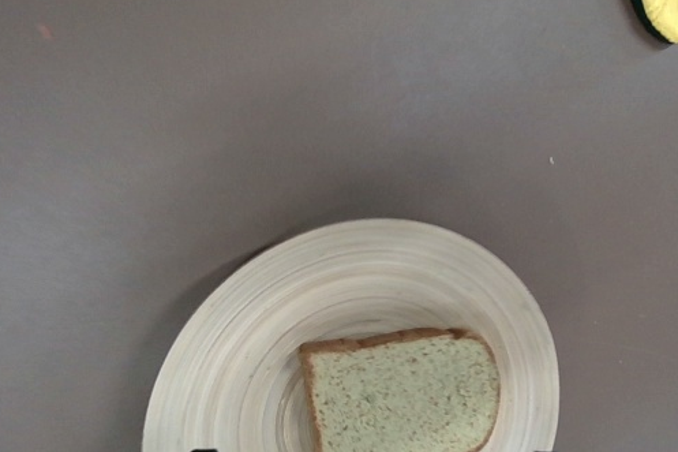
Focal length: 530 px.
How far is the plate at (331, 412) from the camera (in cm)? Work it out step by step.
Real span ≈ 30.2 cm
Opposite edges: (148, 412), (557, 412)
Apparent span = 557 − 148 = 409 px
Distance from the camera = focal length × real span / apparent span = 530 × 30.2 / 409 = 39.1 cm
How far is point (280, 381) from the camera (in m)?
0.373
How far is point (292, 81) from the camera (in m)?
0.349
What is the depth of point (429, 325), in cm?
39.8
